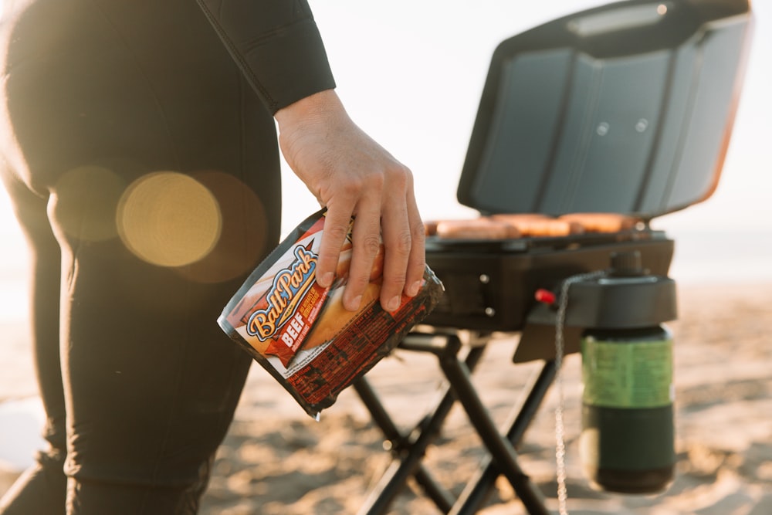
Q1. Has the hot dog package located at x=316, y=320 got more than 0.34 m of space between it and the camera?
A1. Yes

Q2. Find the distance between the hot dog package located at x=316, y=320 and point x=42, y=55. Roughly is fine.
A2. 0.29 m

Q3. Is the gap between the camera and point x=42, y=55 smaller than 1.2 m?
A3. Yes

Q4. Depth reading at point x=275, y=52? Roughly is fine.
A4. 0.77 m

Q5. Point x=604, y=347 is how far from the camera? Roughly is fine.
A5. 1.19 m

Q6. What's the depth to point x=99, y=428? Roughly is fine.
A6. 0.84 m

